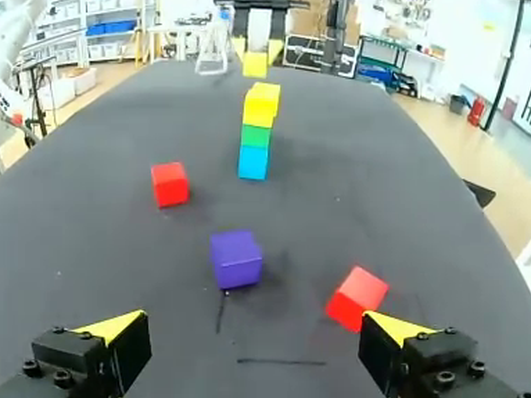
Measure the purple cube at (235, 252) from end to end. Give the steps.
Real span ~ 4.2 cm
Endpoints: (231, 232), (243, 288)
Span in the image = sqrt((243 - 231)**2 + (288 - 232)**2) = 57 px
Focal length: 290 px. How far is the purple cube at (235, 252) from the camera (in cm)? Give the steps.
Distance from the camera = focal length * real span / span in the image = 290 * 4.2 / 57 = 21.4 cm
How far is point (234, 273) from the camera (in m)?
0.201
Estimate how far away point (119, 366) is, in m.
0.076
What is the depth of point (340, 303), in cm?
18.7
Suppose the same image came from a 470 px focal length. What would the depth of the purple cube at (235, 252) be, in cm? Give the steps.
Distance from the camera = focal length * real span / span in the image = 470 * 4.2 / 57 = 34.6 cm
